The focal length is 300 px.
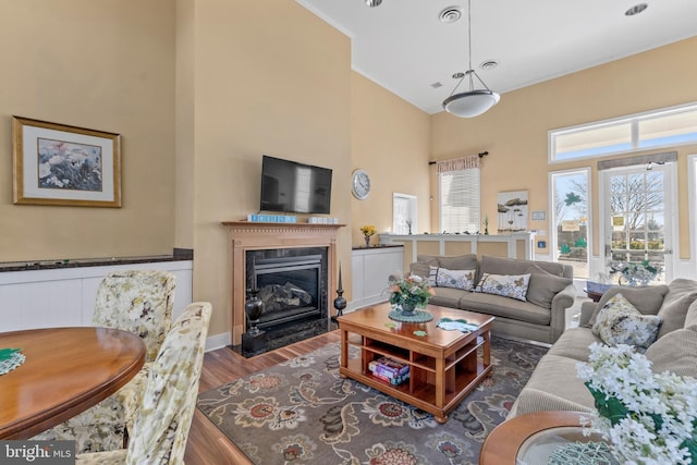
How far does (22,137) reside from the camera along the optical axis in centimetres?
258

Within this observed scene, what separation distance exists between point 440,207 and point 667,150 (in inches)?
150

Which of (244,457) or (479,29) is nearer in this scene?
(244,457)

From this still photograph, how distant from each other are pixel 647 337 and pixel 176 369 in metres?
2.69

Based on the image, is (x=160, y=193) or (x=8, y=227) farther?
(x=160, y=193)

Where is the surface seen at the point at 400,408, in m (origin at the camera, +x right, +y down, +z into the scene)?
(0.36, 1.24, 2.12)

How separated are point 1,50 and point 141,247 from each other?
195 cm

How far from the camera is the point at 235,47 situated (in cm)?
341

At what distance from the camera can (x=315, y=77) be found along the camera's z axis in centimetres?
425

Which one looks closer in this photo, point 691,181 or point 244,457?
point 244,457

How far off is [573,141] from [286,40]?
532cm

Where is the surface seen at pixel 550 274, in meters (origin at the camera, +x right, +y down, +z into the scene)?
(2.34, 0.49, 3.48)

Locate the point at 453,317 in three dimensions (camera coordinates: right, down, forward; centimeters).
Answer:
(94, 76, 269)

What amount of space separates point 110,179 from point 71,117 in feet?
2.04

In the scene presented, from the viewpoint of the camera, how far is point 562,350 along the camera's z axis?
217 centimetres

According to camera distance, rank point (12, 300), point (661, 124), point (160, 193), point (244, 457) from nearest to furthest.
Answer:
1. point (244, 457)
2. point (12, 300)
3. point (160, 193)
4. point (661, 124)

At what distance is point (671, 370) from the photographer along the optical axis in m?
1.22

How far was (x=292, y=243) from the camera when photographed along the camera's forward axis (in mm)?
3824

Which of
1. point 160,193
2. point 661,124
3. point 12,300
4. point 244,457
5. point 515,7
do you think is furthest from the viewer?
point 661,124

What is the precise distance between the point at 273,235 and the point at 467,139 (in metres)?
5.27

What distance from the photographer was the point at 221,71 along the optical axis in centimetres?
330

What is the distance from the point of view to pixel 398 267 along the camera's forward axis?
5.73 metres

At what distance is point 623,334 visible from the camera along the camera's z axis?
2.06 metres
